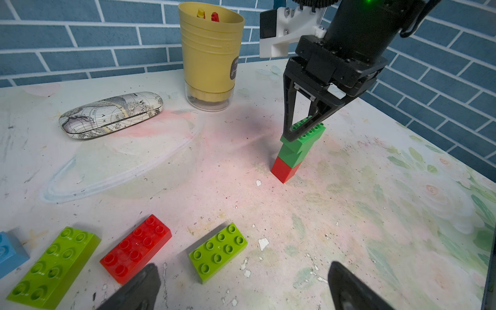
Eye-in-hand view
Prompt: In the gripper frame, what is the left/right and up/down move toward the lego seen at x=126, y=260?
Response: 124 mm to the left / 79 mm down

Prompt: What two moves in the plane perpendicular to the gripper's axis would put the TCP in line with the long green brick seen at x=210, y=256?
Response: 36 mm to the left / 87 mm down

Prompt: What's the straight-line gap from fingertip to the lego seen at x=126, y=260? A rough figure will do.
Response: 158 mm

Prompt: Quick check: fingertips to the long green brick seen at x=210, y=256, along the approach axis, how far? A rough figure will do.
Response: 71 mm

